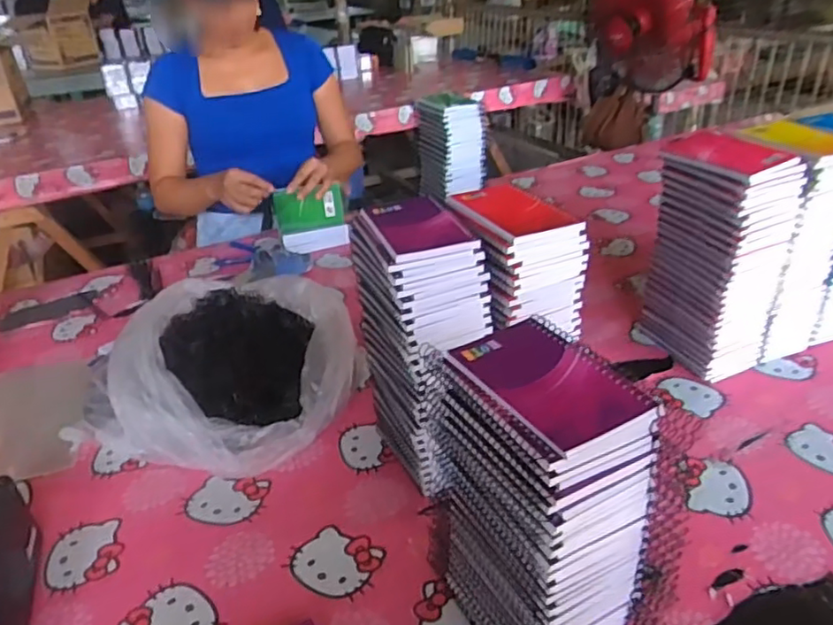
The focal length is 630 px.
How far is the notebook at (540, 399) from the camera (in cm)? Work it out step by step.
Edges: (503, 328), (612, 449)
Real size ≈ 11.1 cm
Size in pixels = √((612 - 503)² + (449 - 328)²) = 163 px
Distance from the camera = focal length × real size / size in pixels = 630 × 11.1 / 163 = 42.9 cm
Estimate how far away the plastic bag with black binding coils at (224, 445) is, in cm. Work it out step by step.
Edges: (105, 377), (354, 376)
Real size ≈ 32.5 cm
Size in pixels = √((354 - 105)² + (377 - 376)²) = 249 px
Distance from the camera = focal length × real size / size in pixels = 630 × 32.5 / 249 = 82.2 cm
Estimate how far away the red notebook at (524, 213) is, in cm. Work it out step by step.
Edges: (446, 201), (585, 228)
Real size ≈ 14.1 cm
Size in pixels = √((585 - 446)² + (228 - 201)²) = 142 px
Distance from the camera = focal length × real size / size in pixels = 630 × 14.1 / 142 = 62.6 cm
